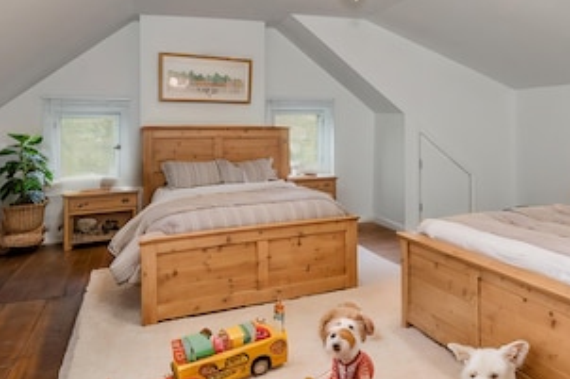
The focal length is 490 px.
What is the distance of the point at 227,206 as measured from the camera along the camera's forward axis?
357 cm

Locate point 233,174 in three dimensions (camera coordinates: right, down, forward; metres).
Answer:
(-0.47, -0.17, 4.93)

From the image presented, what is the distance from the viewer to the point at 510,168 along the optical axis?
5.85m

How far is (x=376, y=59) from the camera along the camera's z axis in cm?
539

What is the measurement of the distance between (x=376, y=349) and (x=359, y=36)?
146 inches

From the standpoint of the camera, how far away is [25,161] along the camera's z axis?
5.10 metres

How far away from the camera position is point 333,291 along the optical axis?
375cm

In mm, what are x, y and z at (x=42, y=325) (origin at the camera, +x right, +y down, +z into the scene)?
(-1499, 842, 3425)

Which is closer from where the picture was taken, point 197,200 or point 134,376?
point 134,376

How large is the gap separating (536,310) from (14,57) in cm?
378

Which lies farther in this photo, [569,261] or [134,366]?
[134,366]

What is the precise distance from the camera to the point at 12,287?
165 inches

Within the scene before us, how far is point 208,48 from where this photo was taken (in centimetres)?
543

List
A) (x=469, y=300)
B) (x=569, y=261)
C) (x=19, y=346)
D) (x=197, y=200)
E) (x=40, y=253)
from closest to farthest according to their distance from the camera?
1. (x=569, y=261)
2. (x=469, y=300)
3. (x=19, y=346)
4. (x=197, y=200)
5. (x=40, y=253)

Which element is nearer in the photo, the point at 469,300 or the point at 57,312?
the point at 469,300

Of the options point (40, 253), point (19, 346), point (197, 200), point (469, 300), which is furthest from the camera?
point (40, 253)

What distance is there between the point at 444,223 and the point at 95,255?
3.51 m

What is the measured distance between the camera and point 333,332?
2255mm

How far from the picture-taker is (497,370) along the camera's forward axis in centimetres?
186

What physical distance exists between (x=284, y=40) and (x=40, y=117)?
9.15 ft

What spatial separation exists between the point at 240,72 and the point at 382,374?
391cm

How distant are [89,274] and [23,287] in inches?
18.4

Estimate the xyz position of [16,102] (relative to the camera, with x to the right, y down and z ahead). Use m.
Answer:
(-2.71, -0.93, 5.40)
